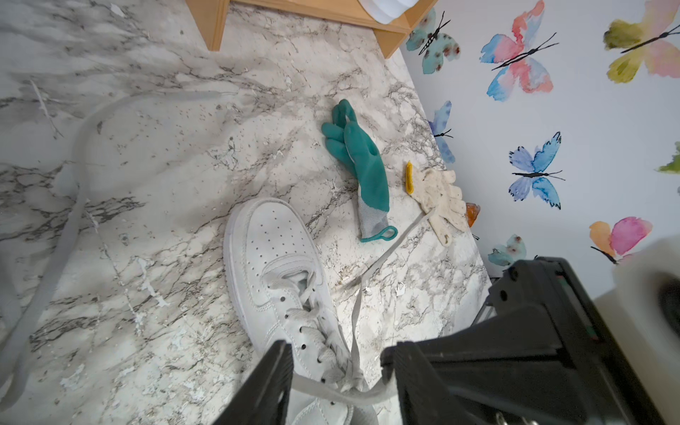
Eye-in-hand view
Question: what is distance of the teal glove at (362, 165) to the camera
(Unit: cm)
Answer: The estimated depth of the teal glove at (362, 165) from the camera is 34.4 centimetres.

Question: Estimate the distance that separates the surface at (108, 216) and the surface at (527, 221). (Unit: cm)
Answer: The actual distance between the surface at (108, 216) and the surface at (527, 221) is close to 70.2 centimetres.

Question: Tell me how far into the scene the cream glove at (441, 198) sits, measured from the camera. (Unit: cm)
Answer: From the lens, the cream glove at (441, 198) is about 50.4 centimetres away.

Question: I need to know which of the surface at (527, 221) and the surface at (267, 158) is farther from the camera.
Answer: Of the pair the surface at (527, 221) and the surface at (267, 158), the one farther out is the surface at (527, 221).

Question: How far back from the lens is the surface at (108, 216) in cm?
Answer: From where the picture was taken, the surface at (108, 216) is about 20.0 centimetres away.

Question: Camera distance of the surface at (451, 387) in cm?
Answer: The surface at (451, 387) is at a depth of 10.3 centimetres.

Question: Does the gap between the lens and the surface at (268, 15) exceed 20 centimetres? Yes or no?
Answer: yes

Question: If you measured from the camera, would the surface at (119, 250) or the surface at (409, 384) be closer?
Answer: Depth-wise, of the surface at (119, 250) and the surface at (409, 384), the nearer is the surface at (409, 384).

